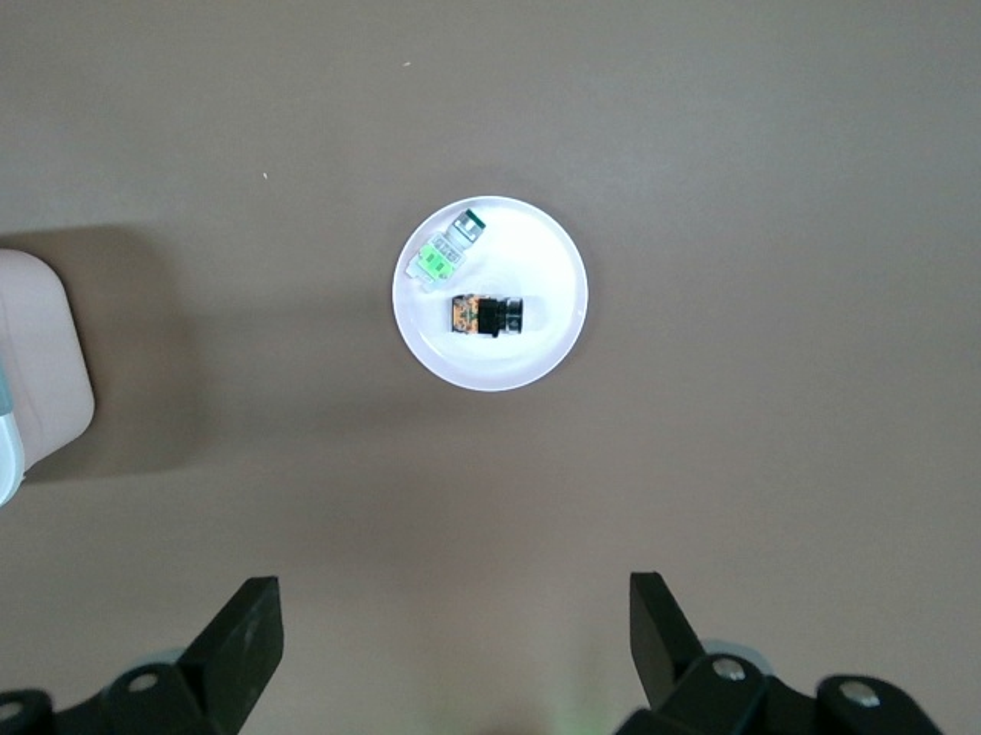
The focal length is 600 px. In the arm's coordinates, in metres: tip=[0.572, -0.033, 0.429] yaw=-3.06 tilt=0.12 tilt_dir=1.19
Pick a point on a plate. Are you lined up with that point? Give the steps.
Plate: at (526, 259)
Where the gripper would land: (502, 334)
Offset right in the picture ≈ 0.024 m
Offset up in the picture ≈ 0.071 m
Picture right, in the arm's axes = (cos(yaw), sin(yaw)) = (cos(-3.06), sin(-3.06)) = (-0.997, -0.082)
Picture up, in the arm's axes = (-sin(yaw), cos(yaw)) = (0.082, -0.997)
Move = offset right × picture right + offset up × picture up = 0.024 × (-0.997, -0.082) + 0.071 × (0.082, -0.997) = (-0.018, -0.073) m
New position = tip + move = (0.572, -0.033) + (-0.018, -0.073) = (0.554, -0.106) m
Distance to move = √((-0.018)² + (-0.073)²) = 0.075 m
Lined up (within 0.02 m)? 0.075 ≥ 0.02, so no
